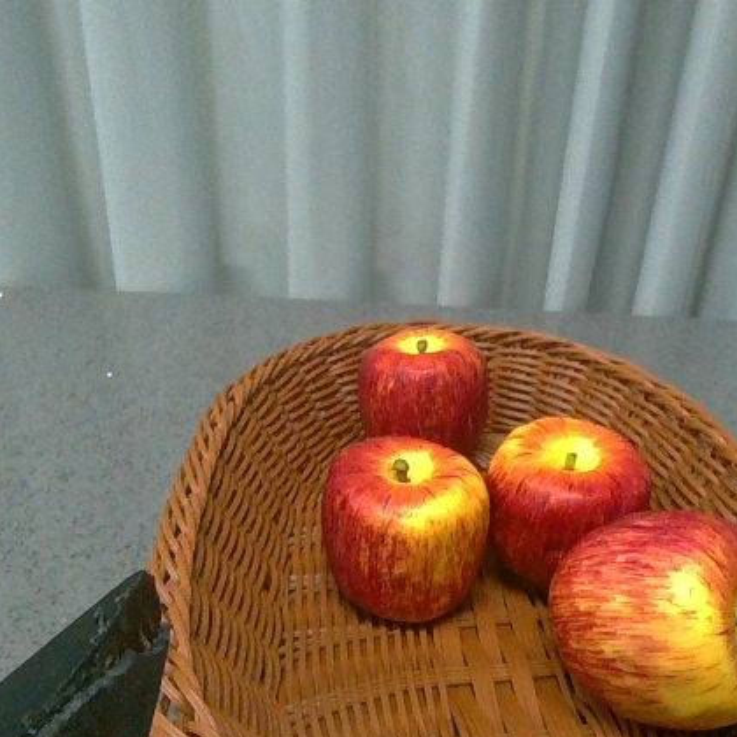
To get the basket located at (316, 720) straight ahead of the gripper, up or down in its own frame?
To aim directly at the basket located at (316, 720), the end effector must shift, in its own frame, down.
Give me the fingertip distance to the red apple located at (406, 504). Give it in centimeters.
roughly 16.1 cm
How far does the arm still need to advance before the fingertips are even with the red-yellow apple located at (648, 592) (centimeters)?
8.5 cm along the approach axis.
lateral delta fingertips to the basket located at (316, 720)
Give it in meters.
From here, 0.030 m to the left.
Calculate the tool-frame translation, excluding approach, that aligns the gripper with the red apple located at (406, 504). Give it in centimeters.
The in-plane displacement from the gripper axis to the red apple located at (406, 504) amounts to 0.2 cm to the right and 8.5 cm down.
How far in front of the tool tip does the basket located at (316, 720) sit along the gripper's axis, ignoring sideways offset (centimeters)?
Around 8.6 cm to go.
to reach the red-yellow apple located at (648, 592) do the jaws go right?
Yes.
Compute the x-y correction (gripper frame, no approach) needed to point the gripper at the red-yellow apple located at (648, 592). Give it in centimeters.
You'd move 7.6 cm to the right and 8.2 cm down.
